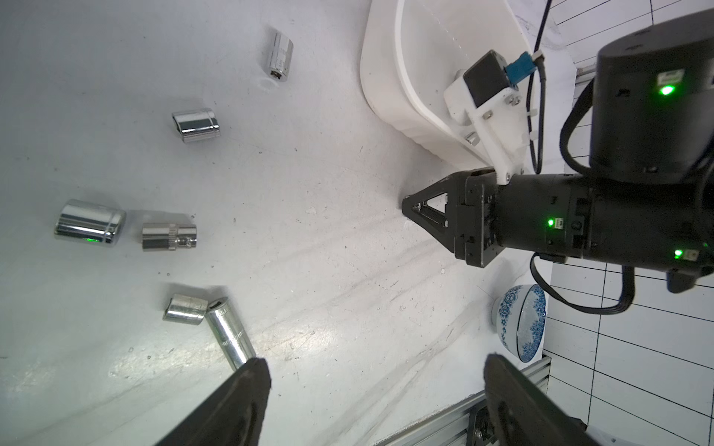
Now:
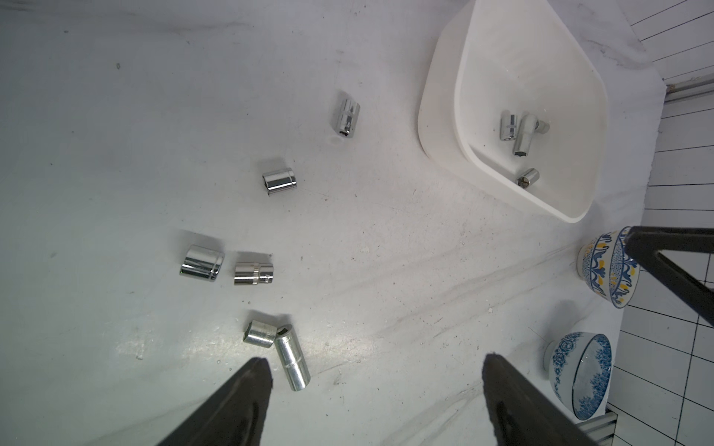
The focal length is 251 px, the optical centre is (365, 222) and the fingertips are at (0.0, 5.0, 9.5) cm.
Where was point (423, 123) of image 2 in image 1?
[365, 72]
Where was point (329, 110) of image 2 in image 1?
[256, 47]
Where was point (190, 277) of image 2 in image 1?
[74, 240]
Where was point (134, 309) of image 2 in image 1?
out of view
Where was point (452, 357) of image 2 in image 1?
[410, 320]
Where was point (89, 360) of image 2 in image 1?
out of view
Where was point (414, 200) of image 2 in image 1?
[361, 158]
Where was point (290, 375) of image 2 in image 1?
[229, 353]
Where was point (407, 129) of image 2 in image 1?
[349, 80]
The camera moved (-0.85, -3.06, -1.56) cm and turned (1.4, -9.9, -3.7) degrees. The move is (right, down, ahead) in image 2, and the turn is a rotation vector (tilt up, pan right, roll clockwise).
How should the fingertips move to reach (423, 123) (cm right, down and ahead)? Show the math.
Same point in image 1: (365, 72)
Lens distortion: small
Corrected for the turn = (365, 72) rotated by (-1.4, 9.9, 3.7) degrees = (418, 79)
Disparity in y = 79 - 123 = -44 px
Pixels from centre = 79 - 222 = -143 px
Depth = (focal length * move down - pixels from centre * move ahead) / disparity = (251 * (-3.06) - (-143) * (-1.56)) / (-44) = (-768.06 - 223.08) / (-44) = -991.14 / (-44) = 22.5 cm
Right of the camera ~ 5.2 cm
Down from the camera ~ -8.3 cm
From the fingertips = (right, down, depth) - fingertips = (5.2, -8.3, 22.5) - (0.0, 5.0, 9.5) = (5.2, -13.3, 13.0) cm
Between the fingers? no
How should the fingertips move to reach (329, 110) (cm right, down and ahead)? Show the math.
Same point in image 1: (256, 47)
Lens distortion: small
Corrected for the turn = (256, 47) rotated by (-1.4, 9.9, 3.7) degrees = (316, 60)
Disparity in y = 60 - 110 = -50 px
Pixels from centre = 60 - 222 = -162 px
Depth = (focal length * move down - pixels from centre * move ahead) / disparity = (251 * (-3.06) - (-162) * (-1.56)) / (-50) = (-768.06 - 252.72) / (-50) = -1020.78 / (-50) = 20.4 cm
Right of the camera ~ -2.9 cm
Down from the camera ~ -8.5 cm
From the fingertips = (right, down, depth) - fingertips = (-2.9, -8.5, 20.4) - (0.0, 5.0, 9.5) = (-2.9, -13.5, 10.9) cm
Between the fingers? no
